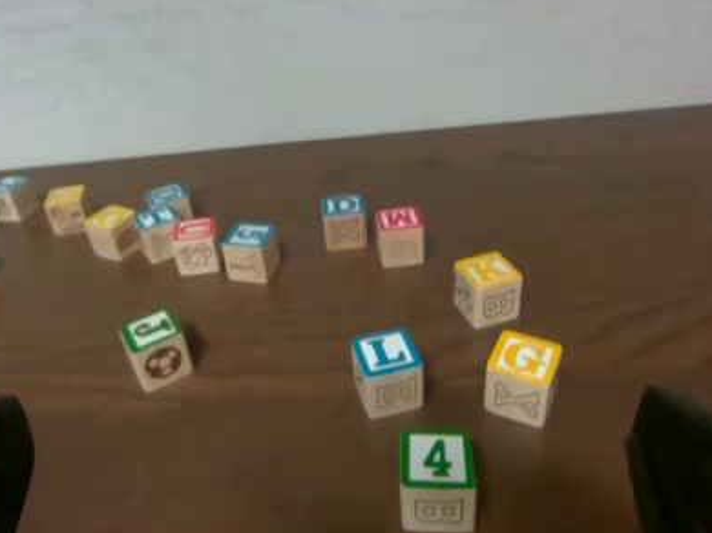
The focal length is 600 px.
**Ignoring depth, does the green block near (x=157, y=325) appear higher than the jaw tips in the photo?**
Yes.

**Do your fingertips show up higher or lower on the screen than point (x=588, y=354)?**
Lower.

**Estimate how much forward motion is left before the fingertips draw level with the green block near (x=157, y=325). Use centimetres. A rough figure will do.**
Around 21 centimeters.

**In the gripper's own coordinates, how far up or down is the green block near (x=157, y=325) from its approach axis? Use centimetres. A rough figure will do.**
Down 12 centimeters.

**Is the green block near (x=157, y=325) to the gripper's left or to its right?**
Left.

